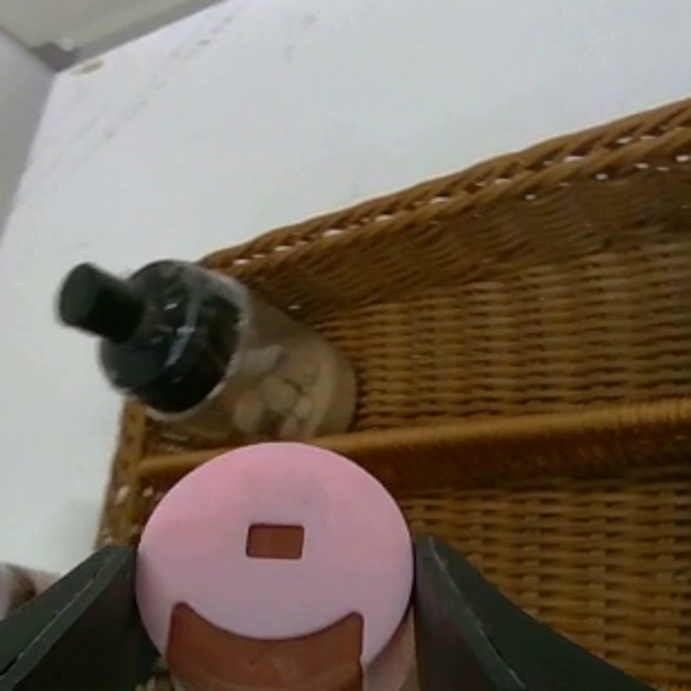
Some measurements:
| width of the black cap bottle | 2.4 inches |
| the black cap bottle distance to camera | 13.1 inches |
